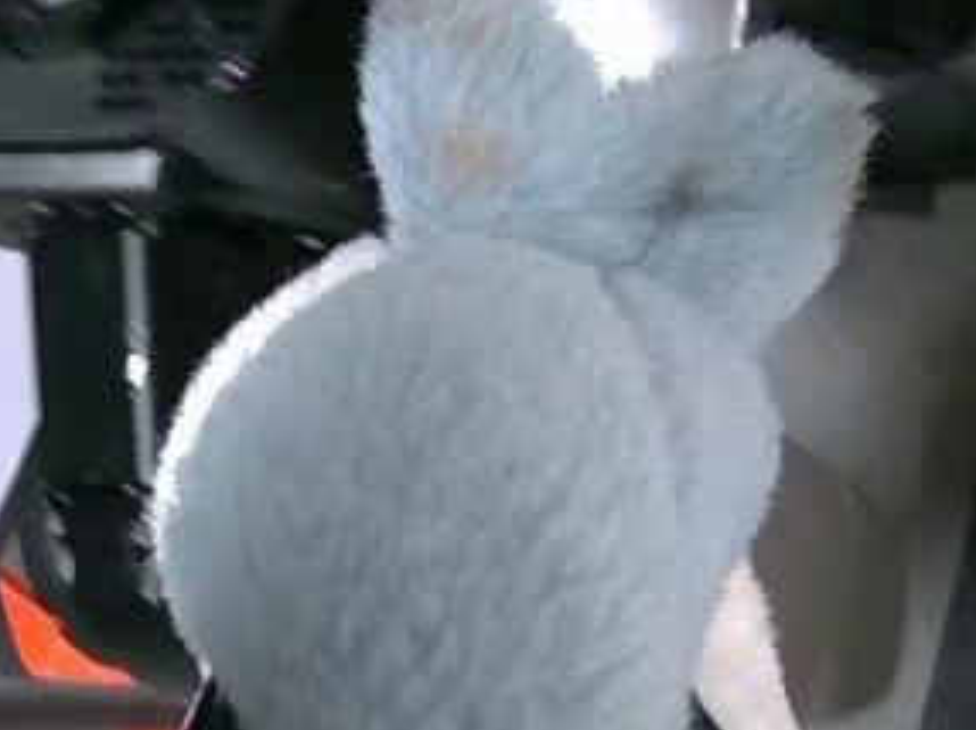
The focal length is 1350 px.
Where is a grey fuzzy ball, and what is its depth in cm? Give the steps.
Position in the image: (510, 608)
Opposite edges: (170, 605), (688, 711)
Size in the image = sqrt((688 - 170)^2 + (711 - 605)^2) = 529 px
Real size ≈ 2.8 cm
Distance from the camera = focal length * real size / size in the image = 1350 * 2.8 / 529 = 7.1 cm
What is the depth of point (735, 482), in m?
0.08
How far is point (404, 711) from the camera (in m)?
0.07
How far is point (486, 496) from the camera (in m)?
0.07
